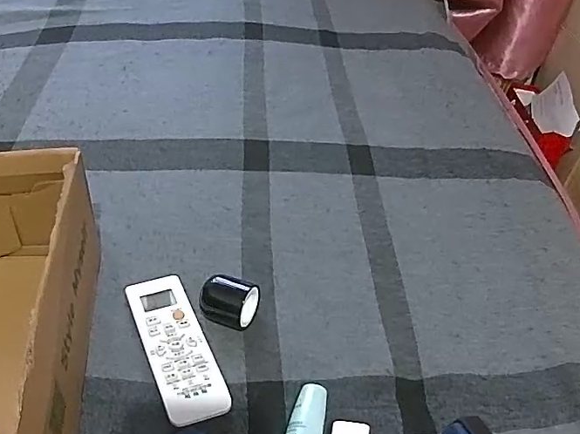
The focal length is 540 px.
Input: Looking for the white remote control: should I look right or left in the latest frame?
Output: left
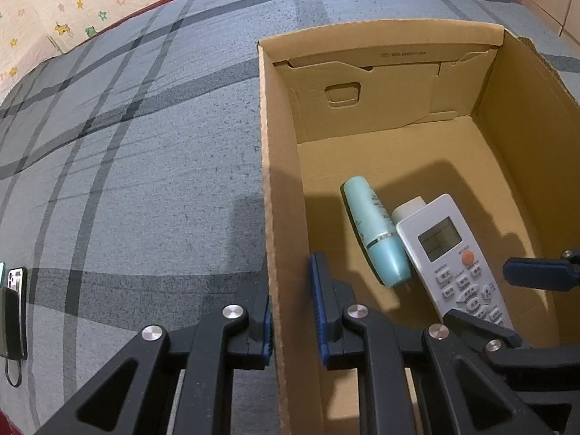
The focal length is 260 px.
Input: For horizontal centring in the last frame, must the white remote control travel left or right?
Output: left
